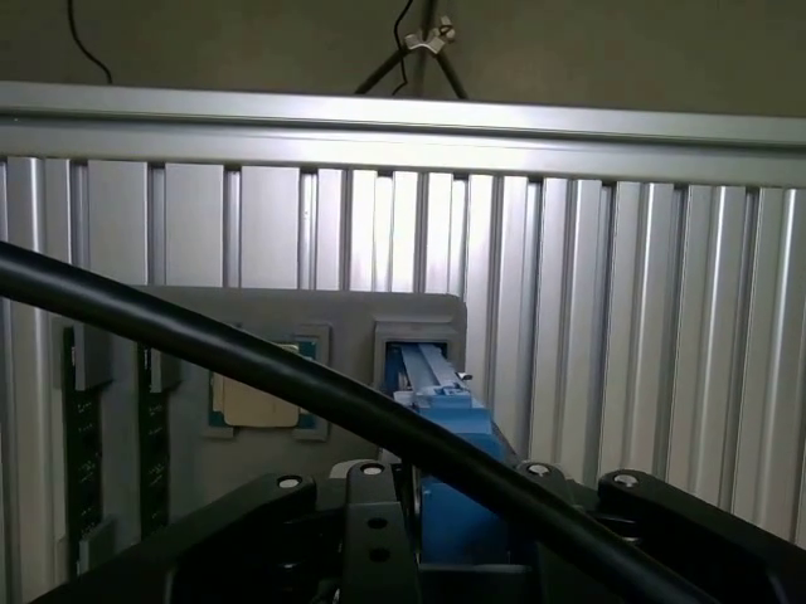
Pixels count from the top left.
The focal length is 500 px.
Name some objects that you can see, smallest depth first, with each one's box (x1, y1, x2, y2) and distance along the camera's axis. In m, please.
1. gray plastic board: [99, 287, 466, 551], 0.256 m
2. black tripod: [355, 16, 468, 99], 0.700 m

